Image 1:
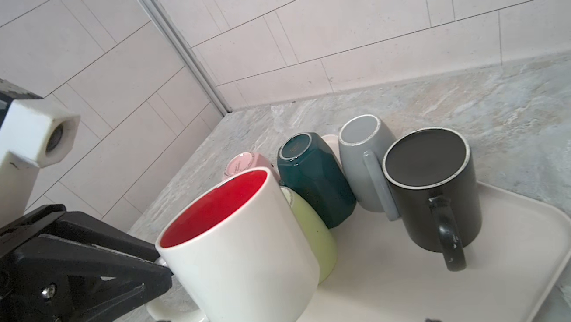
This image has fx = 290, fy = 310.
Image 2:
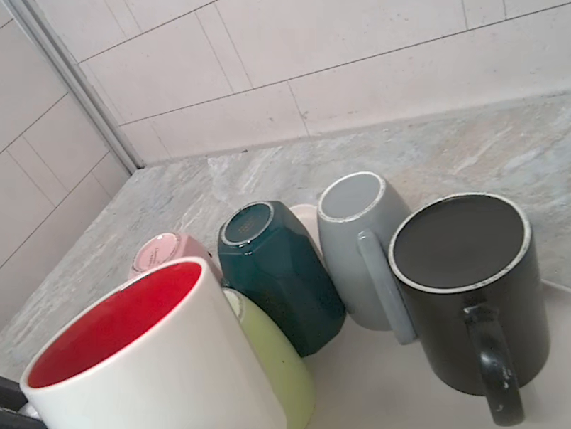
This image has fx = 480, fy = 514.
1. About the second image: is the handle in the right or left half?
right
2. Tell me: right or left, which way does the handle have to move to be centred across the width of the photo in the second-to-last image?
left
